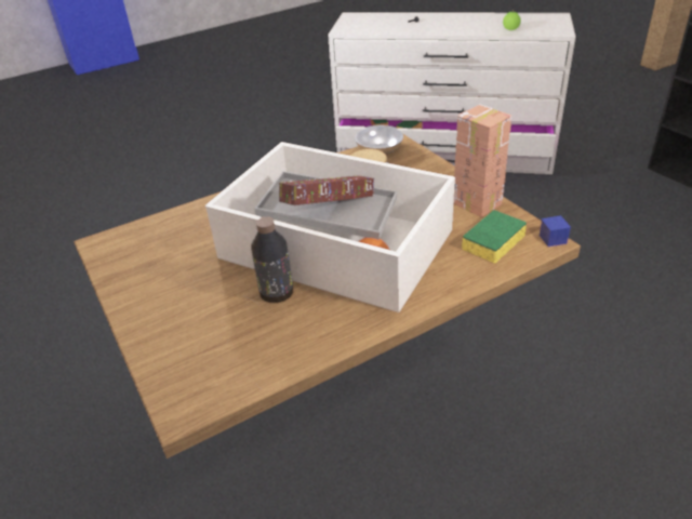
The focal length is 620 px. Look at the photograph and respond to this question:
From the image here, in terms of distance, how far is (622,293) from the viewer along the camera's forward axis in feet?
6.416

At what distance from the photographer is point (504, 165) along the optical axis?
123.4 cm

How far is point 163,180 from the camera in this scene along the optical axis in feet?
8.805

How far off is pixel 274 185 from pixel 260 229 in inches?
8.36

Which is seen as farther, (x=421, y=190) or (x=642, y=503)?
(x=642, y=503)

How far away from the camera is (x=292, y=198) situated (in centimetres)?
107.9

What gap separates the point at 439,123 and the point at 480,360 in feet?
4.117

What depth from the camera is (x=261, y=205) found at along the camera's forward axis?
1.161 meters

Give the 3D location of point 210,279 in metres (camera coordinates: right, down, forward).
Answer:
(-0.251, 0.037, 1.154)

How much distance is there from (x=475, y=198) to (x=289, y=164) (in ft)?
1.293

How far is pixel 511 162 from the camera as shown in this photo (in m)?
2.531

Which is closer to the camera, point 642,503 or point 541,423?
point 642,503

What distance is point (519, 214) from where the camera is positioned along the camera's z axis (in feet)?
4.140

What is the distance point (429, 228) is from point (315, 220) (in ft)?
0.669

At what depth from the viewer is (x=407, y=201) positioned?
123.5cm

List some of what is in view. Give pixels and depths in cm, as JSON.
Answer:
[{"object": "tray", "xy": [331, 213], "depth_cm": 115.7}, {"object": "box", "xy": [325, 189], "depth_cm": 112.0}, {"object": "sponge", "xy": [494, 236], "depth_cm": 115.4}]

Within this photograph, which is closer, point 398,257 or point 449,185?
point 398,257

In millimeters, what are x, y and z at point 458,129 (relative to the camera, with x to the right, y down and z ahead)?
(217, -250, 1198)
